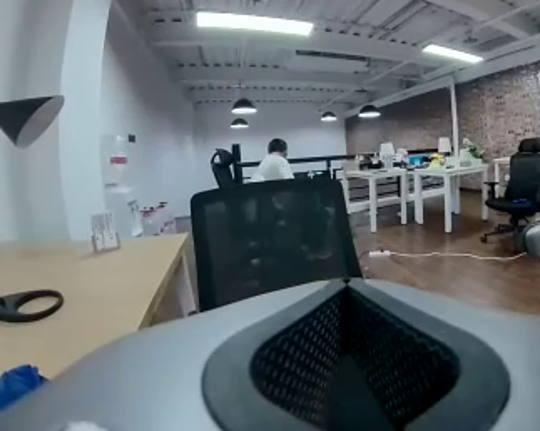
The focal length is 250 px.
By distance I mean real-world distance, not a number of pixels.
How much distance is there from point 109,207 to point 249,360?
240.0cm

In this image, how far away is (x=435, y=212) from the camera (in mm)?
3335

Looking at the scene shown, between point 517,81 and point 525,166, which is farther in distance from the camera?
point 517,81

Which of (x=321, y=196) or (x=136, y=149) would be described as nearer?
(x=321, y=196)

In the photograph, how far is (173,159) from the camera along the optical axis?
4606 mm

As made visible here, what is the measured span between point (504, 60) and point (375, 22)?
266.4cm

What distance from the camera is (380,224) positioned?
328.7 cm

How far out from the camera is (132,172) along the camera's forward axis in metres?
3.040

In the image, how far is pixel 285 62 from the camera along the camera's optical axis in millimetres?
4090

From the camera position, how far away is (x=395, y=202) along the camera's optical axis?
12.819 ft

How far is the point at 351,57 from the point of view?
381.6cm

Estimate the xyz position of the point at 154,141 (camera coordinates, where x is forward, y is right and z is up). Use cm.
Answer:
(376.9, -179.5, 105.7)

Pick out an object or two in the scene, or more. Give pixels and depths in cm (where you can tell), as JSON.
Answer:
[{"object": "cloth", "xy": [17, 385]}, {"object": "chair", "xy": [275, 238], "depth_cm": 80.5}]

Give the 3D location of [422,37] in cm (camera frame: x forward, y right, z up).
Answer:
(315.4, 255.5, 311.5)

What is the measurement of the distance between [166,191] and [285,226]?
12.744 ft

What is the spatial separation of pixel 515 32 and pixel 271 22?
3.529 m

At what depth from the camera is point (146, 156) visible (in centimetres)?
345.4

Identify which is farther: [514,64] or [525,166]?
[514,64]
